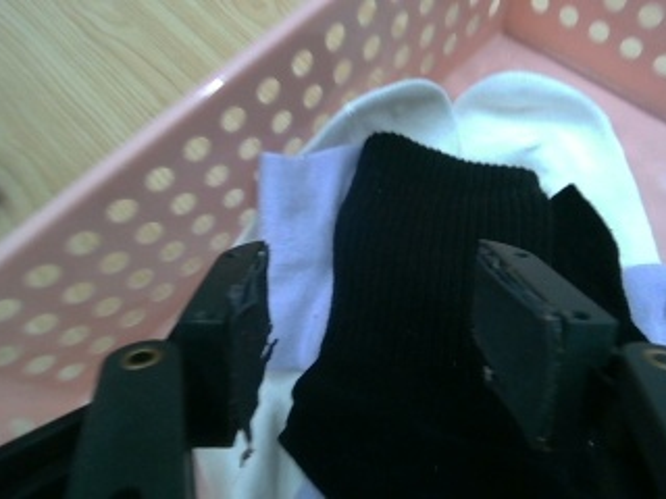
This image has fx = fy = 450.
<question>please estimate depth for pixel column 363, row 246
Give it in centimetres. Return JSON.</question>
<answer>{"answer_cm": 16.1}</answer>
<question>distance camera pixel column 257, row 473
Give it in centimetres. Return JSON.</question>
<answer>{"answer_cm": 15.7}</answer>
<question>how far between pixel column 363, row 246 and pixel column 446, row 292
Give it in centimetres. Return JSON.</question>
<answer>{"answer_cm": 3.3}</answer>
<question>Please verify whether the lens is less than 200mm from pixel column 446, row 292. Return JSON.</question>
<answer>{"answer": true}</answer>
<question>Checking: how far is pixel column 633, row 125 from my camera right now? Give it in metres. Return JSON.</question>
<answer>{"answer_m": 0.196}</answer>
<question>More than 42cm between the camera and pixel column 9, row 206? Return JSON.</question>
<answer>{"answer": false}</answer>
